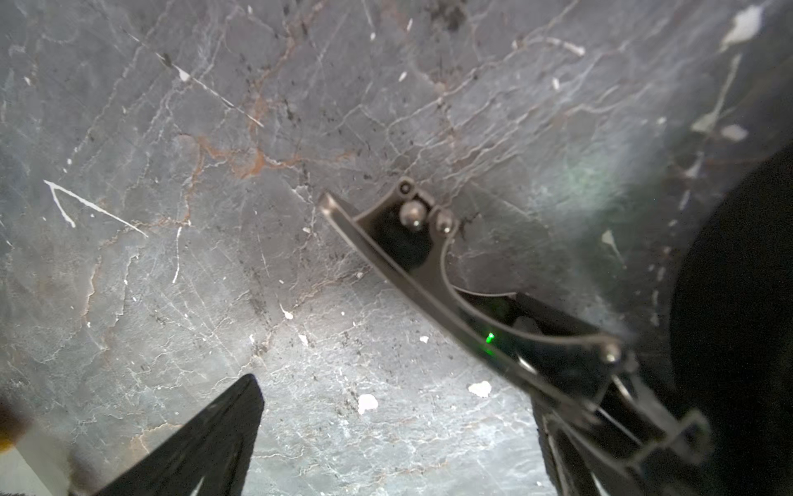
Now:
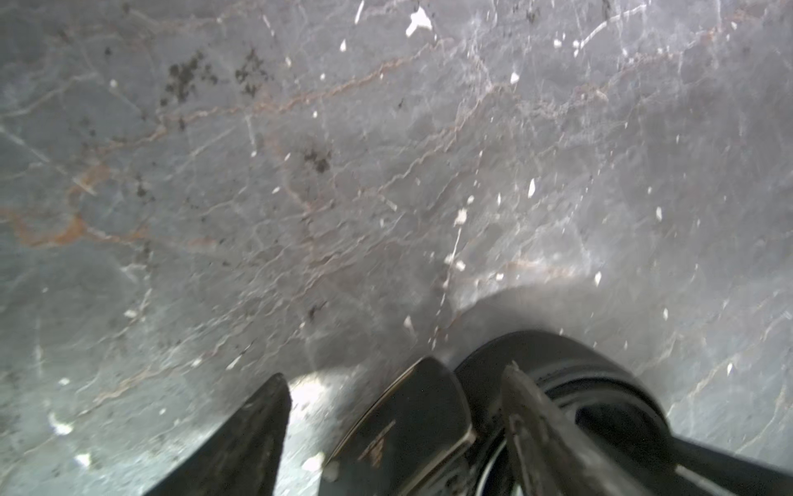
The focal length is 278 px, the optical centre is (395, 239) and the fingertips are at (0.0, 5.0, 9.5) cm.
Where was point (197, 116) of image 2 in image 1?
[314, 12]
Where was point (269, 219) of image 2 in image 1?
[400, 116]
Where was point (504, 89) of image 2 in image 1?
out of view
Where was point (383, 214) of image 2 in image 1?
[558, 68]
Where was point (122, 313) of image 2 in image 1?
[301, 229]
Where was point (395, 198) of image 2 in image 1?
[578, 35]
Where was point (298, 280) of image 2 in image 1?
[442, 187]
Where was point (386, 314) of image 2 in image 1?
[570, 226]
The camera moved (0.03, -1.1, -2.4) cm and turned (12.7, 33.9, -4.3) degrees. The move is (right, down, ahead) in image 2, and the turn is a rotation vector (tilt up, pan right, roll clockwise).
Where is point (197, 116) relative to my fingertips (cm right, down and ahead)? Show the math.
Same point in image 1: (314, 12)
Lens distortion: small
Without the rotation = (314, 12) rotated by (-12.7, -33.9, 4.3) degrees = (130, 23)
Disparity in y = 23 - 116 = -93 px
Pixels from centre = 23 - 239 = -216 px
Depth = (focal length * move down - pixels from centre * move ahead) / disparity = (278 * (-1.1) - (-216) * (-2.4)) / (-93) = (-305.8 - 518.4) / (-93) = -824.2 / (-93) = 8.9 cm
Right of the camera: about -6.3 cm
Down from the camera: about -3.7 cm
From the fingertips = (right, down, depth) - fingertips = (-6.3, -3.7, 8.9) - (0.0, 5.0, 9.5) = (-6.3, -8.7, -0.6) cm
Would closing now pinch that exact spot? no
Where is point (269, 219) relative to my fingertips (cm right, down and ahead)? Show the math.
Same point in image 1: (400, 116)
Lens distortion: small, but non-square pixels can throw off triangulation
Depth by eye: about 10.0 cm
Right of the camera = (x - centre x) * depth / focal length = (269 - 395) * 10.0 / 278 = -4.5 cm
Down from the camera = (y - centre y) * depth / focal length = (219 - 239) * 10.0 / 278 = -0.7 cm
From the fingertips = (right, down, depth) - fingertips = (-4.5, -0.7, 10.0) - (0.0, 5.0, 9.5) = (-4.5, -5.7, 0.5) cm
Would closing now pinch that exact spot? no
